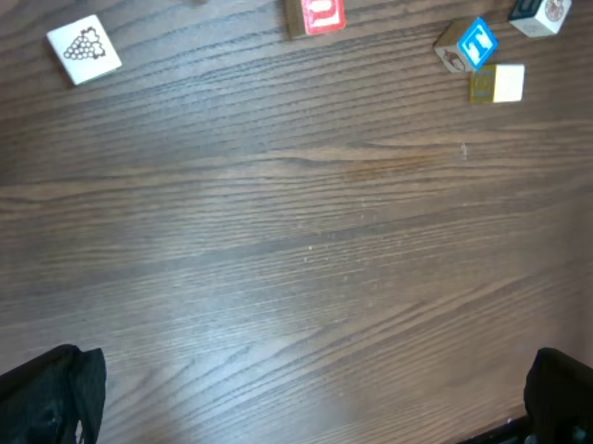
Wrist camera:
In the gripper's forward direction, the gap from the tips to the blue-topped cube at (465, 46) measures 291 millimeters.
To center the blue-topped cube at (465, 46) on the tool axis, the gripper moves 133 millimeters to the right and 45 millimeters up.
